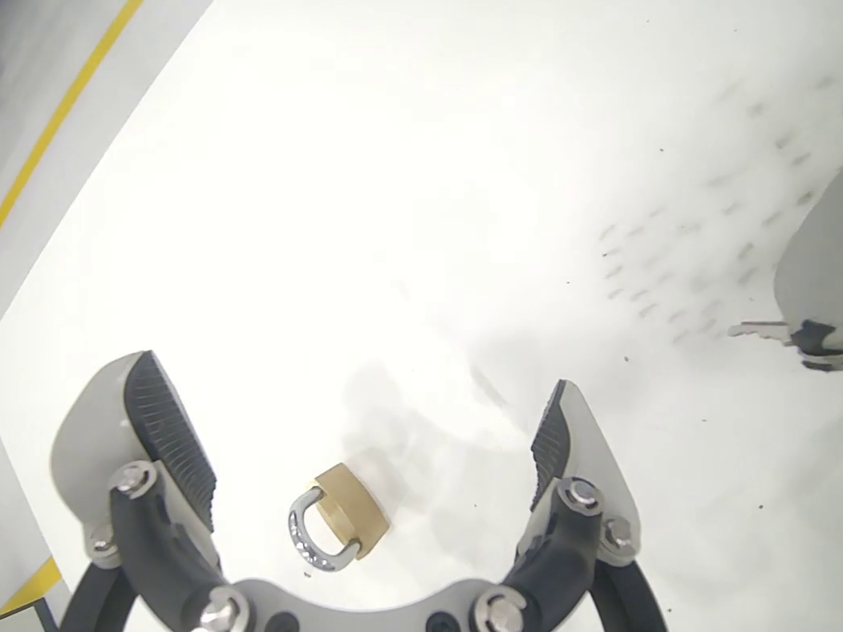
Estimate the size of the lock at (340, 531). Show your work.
True size ≈ 4.2 cm
Opposite edges: (307, 491), (362, 557)
Apparent size = √((362 − 307)² + (557 − 491)²) = 86 px
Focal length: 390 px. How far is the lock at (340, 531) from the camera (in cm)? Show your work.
Depth = focal length × true size / apparent size = 390 × 4.2 / 86 = 19.0 cm
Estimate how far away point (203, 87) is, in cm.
25.2
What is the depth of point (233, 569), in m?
0.252
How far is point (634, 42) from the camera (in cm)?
16.3
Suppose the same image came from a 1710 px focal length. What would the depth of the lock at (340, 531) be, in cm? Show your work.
Depth = focal length × true size / apparent size = 1710 × 4.2 / 86 = 83.5 cm
